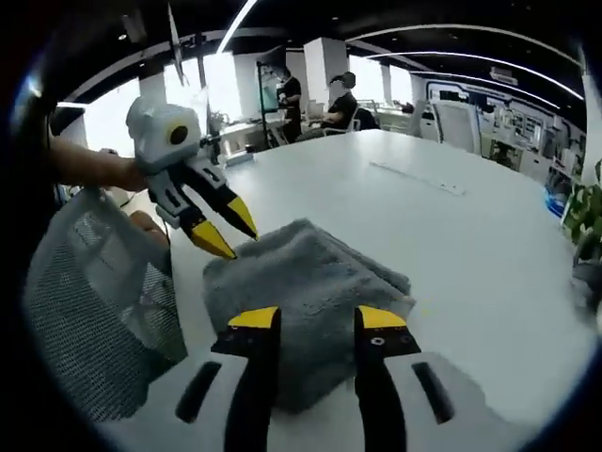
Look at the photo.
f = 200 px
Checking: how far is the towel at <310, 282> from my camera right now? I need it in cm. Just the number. 19.1
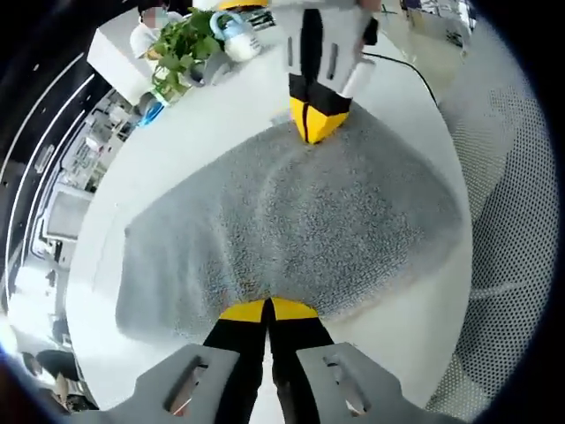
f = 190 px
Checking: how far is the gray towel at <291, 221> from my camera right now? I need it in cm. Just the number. 13.2
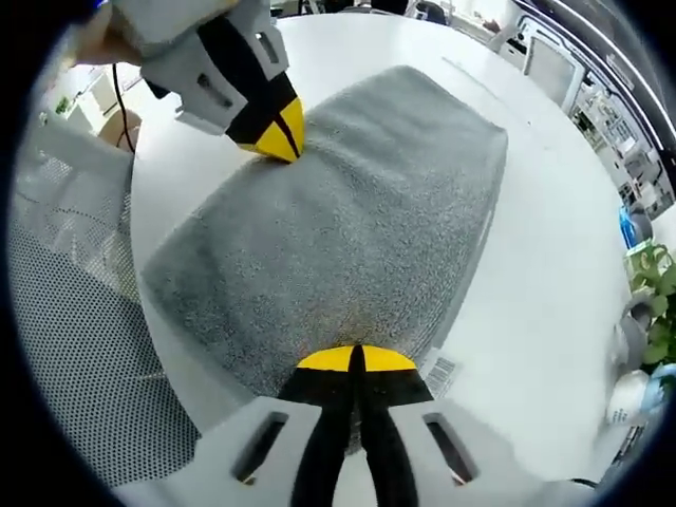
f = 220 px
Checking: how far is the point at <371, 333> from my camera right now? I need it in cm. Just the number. 12.0
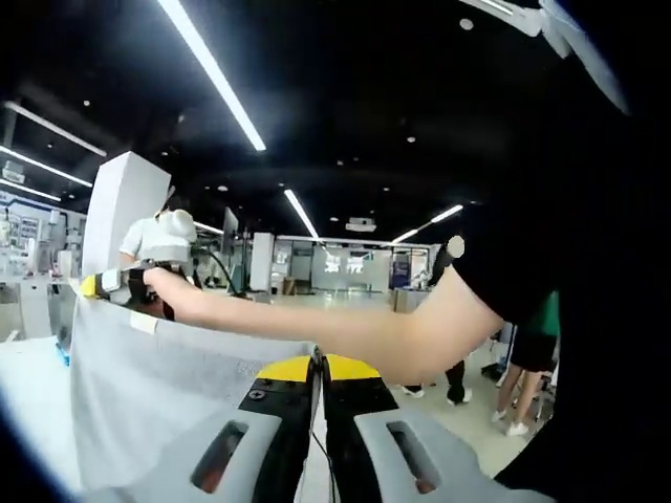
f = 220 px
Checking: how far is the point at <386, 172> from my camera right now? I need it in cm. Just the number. 320.2
